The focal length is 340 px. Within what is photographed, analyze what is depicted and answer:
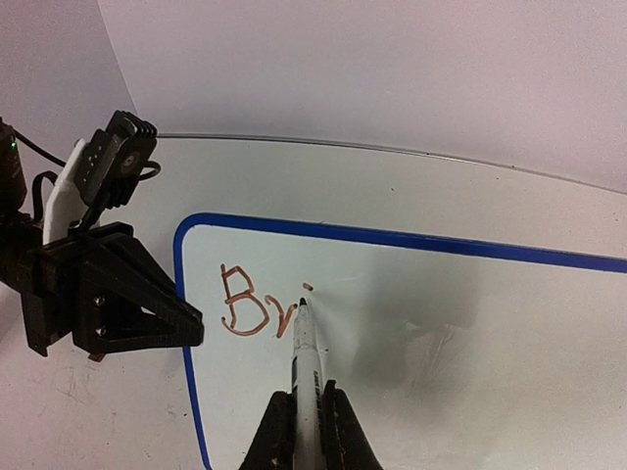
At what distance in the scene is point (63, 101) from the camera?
57.7 cm

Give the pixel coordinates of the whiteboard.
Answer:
(441, 323)

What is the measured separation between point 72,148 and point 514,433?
878mm

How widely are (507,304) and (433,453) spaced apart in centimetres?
9.7

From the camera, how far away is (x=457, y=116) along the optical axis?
490mm

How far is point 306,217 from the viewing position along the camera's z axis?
1.482ft

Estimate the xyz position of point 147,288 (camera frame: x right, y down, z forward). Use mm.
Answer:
(-91, 30, 178)

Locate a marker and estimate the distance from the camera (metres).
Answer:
[305, 348], 0.119 metres

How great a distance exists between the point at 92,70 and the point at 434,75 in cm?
73.6

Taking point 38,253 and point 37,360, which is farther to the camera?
point 37,360

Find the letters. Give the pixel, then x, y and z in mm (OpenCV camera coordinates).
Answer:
(257, 308), at (-25, 38, 171)

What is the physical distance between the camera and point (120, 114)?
6.46 inches

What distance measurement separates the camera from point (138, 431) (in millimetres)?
268

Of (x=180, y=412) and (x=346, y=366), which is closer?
(x=346, y=366)

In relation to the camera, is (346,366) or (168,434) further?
(168,434)

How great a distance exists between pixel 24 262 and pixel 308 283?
160 mm

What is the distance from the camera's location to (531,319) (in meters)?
0.12

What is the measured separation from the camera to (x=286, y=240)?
0.515ft

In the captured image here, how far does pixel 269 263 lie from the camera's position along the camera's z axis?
0.533 feet

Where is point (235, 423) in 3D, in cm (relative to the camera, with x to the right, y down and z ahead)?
(-4.5, 12.1, 19.2)
